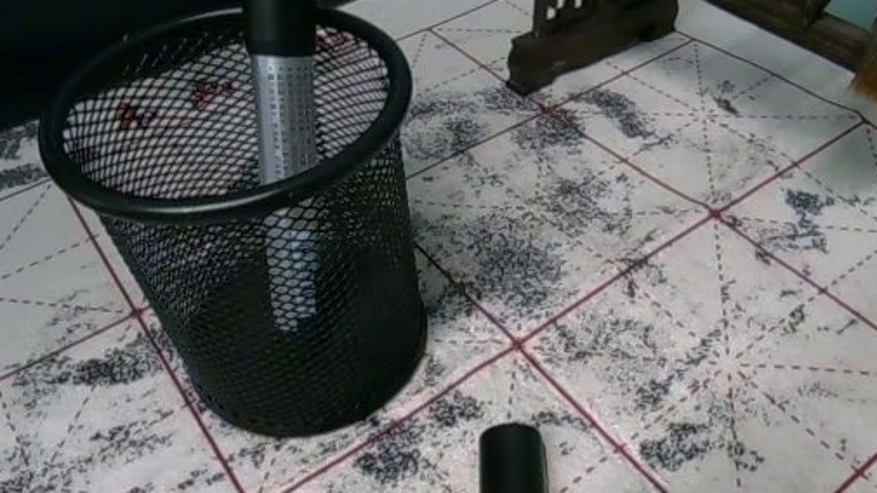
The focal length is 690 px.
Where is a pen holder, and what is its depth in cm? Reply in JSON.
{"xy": [245, 318], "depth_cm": 17.3}
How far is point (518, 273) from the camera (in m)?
0.256
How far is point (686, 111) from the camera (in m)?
0.314
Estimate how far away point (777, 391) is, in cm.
22.1
